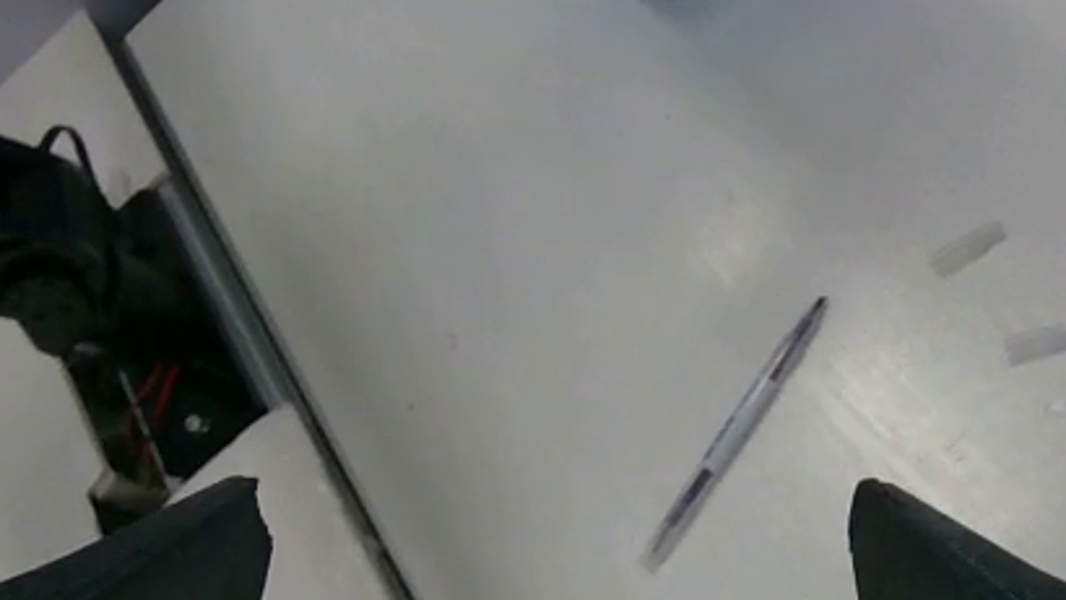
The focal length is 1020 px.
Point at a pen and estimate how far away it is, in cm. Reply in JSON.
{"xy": [794, 346], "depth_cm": 46.0}
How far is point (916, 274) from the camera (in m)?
0.448
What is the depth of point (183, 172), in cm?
66.4
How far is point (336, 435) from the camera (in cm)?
55.1
